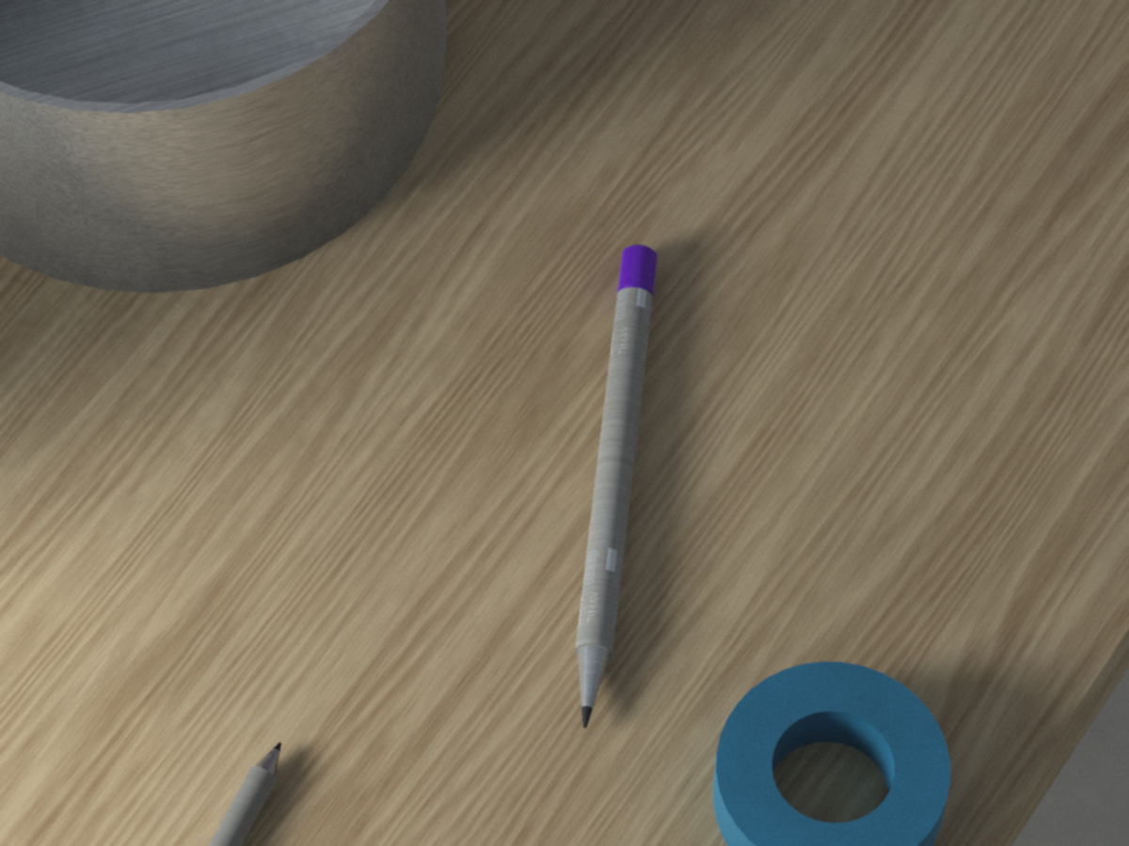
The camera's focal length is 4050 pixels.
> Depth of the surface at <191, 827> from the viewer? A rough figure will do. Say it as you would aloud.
One thousand sixty-four millimetres.
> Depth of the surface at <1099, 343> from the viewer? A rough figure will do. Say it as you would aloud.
One thousand one hundred forty millimetres.
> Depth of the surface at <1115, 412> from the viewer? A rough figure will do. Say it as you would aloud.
One thousand one hundred twenty-nine millimetres.
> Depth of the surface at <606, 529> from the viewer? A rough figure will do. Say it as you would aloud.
One thousand ninety-eight millimetres.
